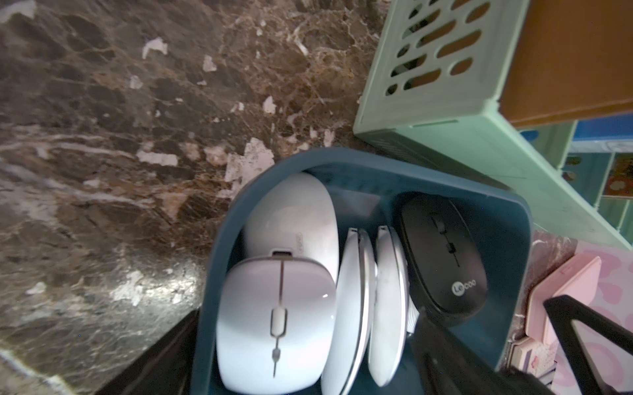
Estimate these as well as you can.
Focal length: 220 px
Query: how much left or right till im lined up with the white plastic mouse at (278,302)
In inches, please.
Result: Roughly 0.5 in to the left.
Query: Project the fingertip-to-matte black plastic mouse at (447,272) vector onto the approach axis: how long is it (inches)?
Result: 2.1 in.
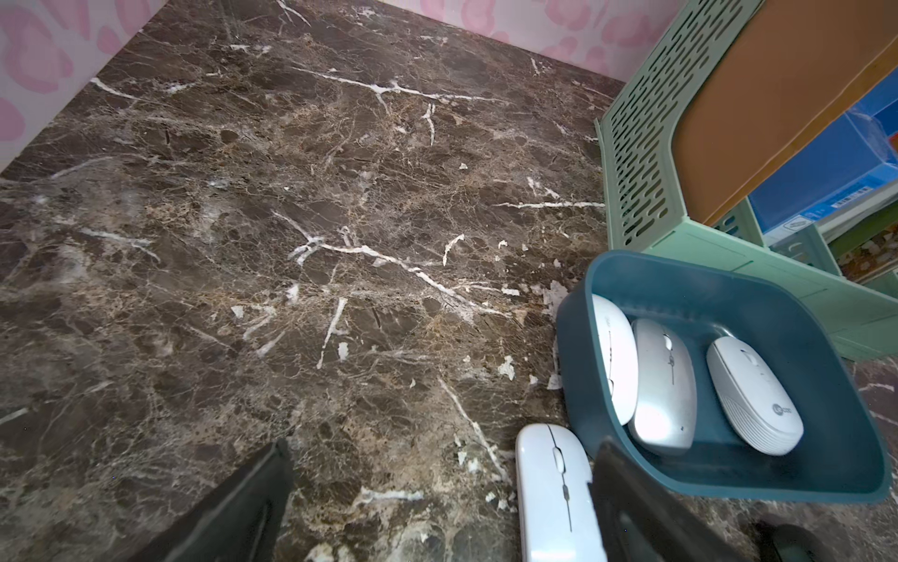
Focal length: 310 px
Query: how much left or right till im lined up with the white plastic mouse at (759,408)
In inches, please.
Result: Roughly 10.8 in to the right.
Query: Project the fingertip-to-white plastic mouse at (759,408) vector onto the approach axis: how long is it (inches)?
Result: 5.1 in.
